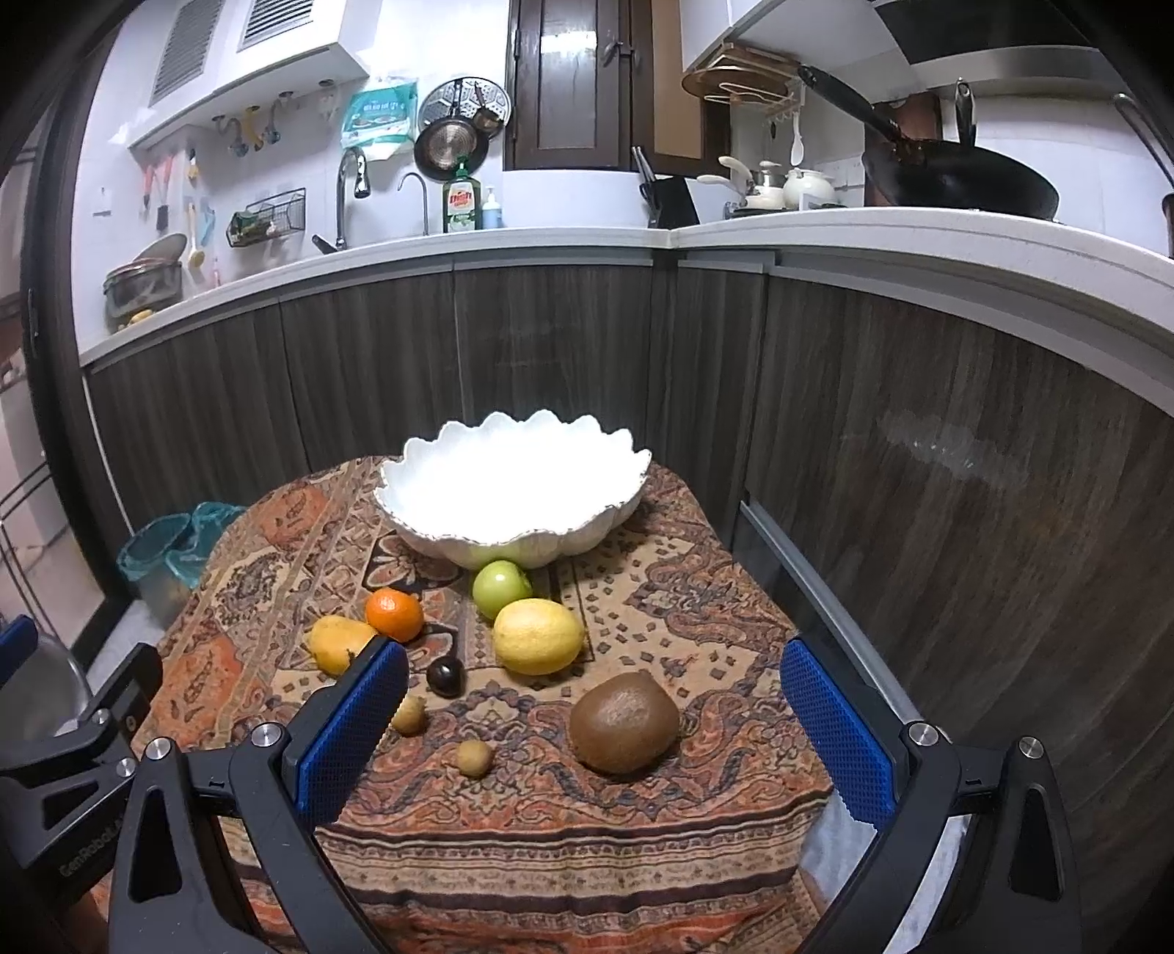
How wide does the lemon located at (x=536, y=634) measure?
It measures about 6.0 centimetres.
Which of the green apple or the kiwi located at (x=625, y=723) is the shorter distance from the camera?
The kiwi is the nearer one.
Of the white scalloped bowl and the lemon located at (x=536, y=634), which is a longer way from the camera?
The white scalloped bowl lies farther out.
